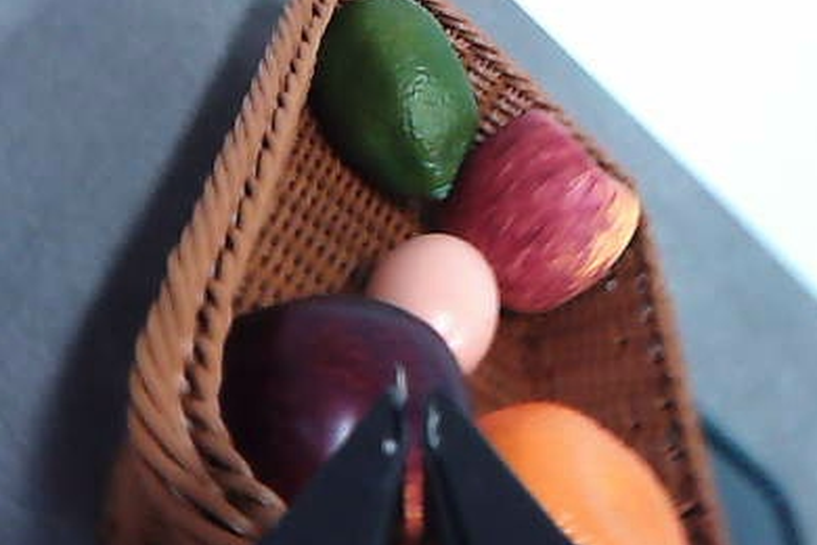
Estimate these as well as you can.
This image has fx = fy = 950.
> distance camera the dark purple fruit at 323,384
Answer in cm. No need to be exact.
Somewhere near 20 centimetres.
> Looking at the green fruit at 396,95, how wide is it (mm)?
It measures about 58 millimetres.
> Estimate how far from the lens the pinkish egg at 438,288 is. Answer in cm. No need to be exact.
Roughly 30 centimetres from the viewpoint.
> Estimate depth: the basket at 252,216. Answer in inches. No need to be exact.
The camera is 9 inches from the basket at 252,216.
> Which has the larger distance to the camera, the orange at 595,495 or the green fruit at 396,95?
The green fruit is farther.
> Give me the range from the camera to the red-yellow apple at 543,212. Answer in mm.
352 millimetres from the camera.
